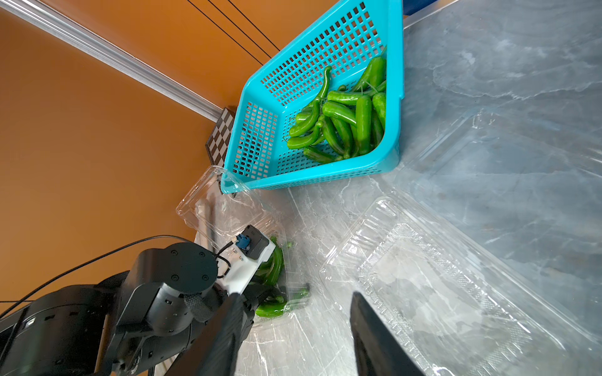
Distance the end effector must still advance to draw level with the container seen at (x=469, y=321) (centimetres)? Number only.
6.4

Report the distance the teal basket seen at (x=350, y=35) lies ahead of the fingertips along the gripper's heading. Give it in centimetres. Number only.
35.0

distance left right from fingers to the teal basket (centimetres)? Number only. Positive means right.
+8.8

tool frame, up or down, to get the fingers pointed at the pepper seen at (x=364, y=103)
up

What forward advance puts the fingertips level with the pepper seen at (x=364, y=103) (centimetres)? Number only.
25.4

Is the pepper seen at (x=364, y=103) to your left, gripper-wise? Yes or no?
No.

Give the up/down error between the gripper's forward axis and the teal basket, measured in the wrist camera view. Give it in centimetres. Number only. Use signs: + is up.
+13.6

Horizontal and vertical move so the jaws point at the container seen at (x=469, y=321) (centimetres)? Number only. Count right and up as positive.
(+16.5, -11.2)

